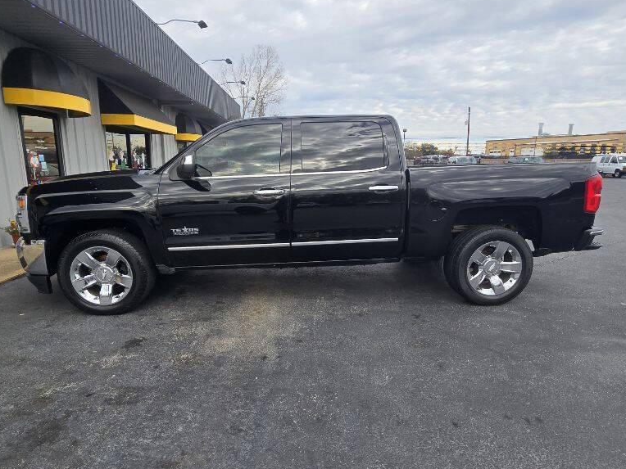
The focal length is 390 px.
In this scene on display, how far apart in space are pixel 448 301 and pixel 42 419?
3.88 metres

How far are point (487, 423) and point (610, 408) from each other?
2.91 ft

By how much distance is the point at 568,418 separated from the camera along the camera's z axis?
98.4 inches

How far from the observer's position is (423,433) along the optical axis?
7.76 feet

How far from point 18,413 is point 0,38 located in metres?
7.48

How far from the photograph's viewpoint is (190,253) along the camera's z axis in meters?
4.12

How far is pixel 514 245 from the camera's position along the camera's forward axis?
4275mm

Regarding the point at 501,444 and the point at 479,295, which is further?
the point at 479,295

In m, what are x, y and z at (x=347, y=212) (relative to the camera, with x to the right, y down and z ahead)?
(0.37, -0.24, 4.16)

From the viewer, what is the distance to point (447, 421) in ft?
8.11

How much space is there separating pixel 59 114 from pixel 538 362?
10.3m

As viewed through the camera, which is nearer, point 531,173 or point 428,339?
point 428,339

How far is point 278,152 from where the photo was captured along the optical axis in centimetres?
418

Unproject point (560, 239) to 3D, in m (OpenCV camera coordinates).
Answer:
(2.75, 0.05, 4.38)

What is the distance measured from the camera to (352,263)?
4372 mm

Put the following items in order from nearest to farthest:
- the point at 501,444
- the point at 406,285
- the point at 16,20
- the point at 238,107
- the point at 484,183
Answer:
1. the point at 501,444
2. the point at 484,183
3. the point at 406,285
4. the point at 16,20
5. the point at 238,107

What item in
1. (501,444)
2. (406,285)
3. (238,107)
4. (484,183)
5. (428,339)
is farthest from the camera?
(238,107)

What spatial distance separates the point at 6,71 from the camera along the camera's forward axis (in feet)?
23.2

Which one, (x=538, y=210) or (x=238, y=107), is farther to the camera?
(x=238, y=107)

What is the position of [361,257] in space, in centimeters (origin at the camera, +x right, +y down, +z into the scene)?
(54, 25, 434)

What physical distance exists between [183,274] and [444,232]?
3.58 m

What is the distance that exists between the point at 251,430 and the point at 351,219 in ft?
7.82

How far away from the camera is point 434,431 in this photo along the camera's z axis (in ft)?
7.81
